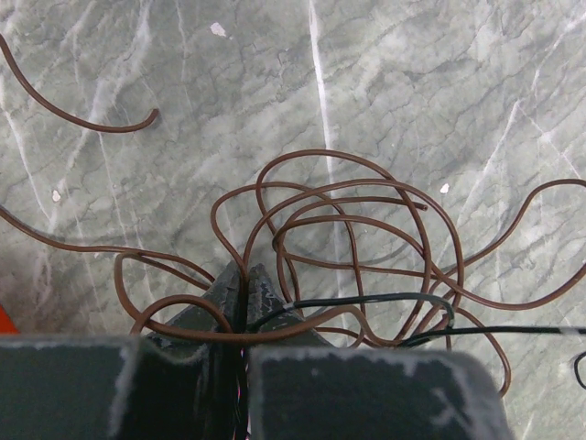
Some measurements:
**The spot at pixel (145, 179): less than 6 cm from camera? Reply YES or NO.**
NO

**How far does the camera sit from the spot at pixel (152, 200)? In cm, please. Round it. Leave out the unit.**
14

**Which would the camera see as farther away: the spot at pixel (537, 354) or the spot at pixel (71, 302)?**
spot at pixel (537, 354)

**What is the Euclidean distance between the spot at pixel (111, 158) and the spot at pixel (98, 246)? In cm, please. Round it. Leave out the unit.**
3

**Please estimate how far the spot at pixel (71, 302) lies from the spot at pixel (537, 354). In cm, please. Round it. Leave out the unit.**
21

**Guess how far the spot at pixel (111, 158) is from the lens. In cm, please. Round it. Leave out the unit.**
13

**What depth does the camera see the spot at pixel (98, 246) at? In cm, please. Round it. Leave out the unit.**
14

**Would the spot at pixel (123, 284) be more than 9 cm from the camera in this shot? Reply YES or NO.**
YES

